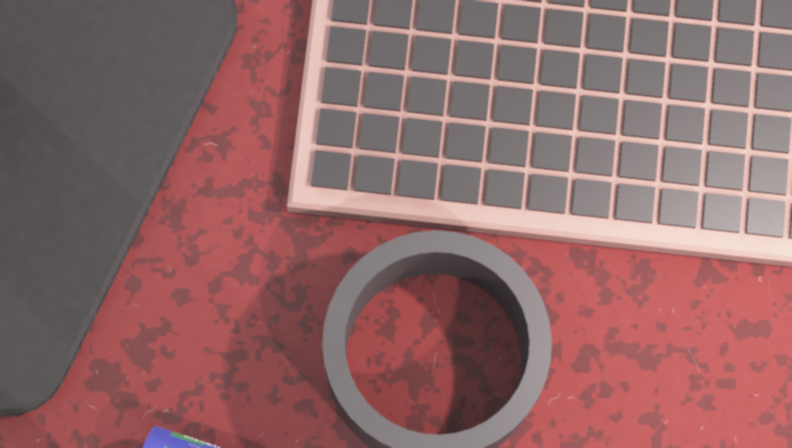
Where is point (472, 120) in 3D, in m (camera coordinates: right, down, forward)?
(0.033, -0.045, 0.866)

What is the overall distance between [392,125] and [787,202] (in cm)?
17.6

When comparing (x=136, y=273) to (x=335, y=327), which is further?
(x=136, y=273)

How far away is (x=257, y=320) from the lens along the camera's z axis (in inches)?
33.86

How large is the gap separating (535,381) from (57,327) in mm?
208

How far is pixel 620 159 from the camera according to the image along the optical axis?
0.862 m

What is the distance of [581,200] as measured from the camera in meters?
0.856

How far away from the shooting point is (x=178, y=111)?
870 mm

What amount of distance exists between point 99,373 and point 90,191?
7.9 centimetres

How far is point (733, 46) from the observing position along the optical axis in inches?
34.34

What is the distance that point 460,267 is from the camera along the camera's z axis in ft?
2.762

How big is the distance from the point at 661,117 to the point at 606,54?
37mm

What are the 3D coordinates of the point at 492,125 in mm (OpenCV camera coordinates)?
(42, -43, 866)

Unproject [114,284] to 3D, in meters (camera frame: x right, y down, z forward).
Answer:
(-0.123, 0.026, 0.863)

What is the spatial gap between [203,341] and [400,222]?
100 mm

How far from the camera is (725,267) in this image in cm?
86.8

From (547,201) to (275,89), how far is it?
133 mm

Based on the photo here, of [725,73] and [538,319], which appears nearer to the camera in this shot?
[538,319]

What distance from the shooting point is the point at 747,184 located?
2.828ft

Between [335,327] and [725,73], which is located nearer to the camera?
[335,327]

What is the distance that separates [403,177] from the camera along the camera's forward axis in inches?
33.75
